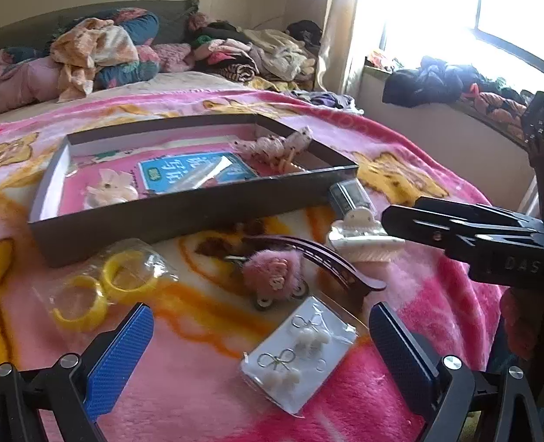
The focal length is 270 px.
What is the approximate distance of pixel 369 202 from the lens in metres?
0.249

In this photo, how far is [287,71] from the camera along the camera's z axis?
159.4 centimetres

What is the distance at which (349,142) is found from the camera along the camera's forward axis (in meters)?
0.488

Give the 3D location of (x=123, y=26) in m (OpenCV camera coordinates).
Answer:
(-0.709, -0.979, 0.899)

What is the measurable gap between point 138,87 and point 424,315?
1145mm

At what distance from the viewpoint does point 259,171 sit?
0.999 ft

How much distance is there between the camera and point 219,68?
4.827 ft

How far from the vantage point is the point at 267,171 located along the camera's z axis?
308mm

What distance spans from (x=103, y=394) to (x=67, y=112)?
2.190 feet

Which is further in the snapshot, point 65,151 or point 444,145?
point 444,145

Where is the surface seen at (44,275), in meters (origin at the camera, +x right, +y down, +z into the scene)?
(-0.159, 0.036, 0.133)

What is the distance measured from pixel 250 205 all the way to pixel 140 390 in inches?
6.09

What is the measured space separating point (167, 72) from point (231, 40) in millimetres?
459

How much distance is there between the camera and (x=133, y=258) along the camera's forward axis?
0.148 metres

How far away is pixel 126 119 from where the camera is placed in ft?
1.450

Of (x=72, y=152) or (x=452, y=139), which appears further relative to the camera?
(x=452, y=139)

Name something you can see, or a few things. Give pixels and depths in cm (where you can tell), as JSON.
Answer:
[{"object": "clear bag", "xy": [109, 286]}, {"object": "dark shallow box", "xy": [182, 213], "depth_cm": 18.1}, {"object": "earring card", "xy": [299, 360], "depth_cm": 12.5}, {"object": "pink fuzzy clip", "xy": [271, 273], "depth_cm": 15.2}, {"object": "window sill", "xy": [488, 120]}, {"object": "maroon hair clip", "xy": [329, 261], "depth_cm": 17.4}]
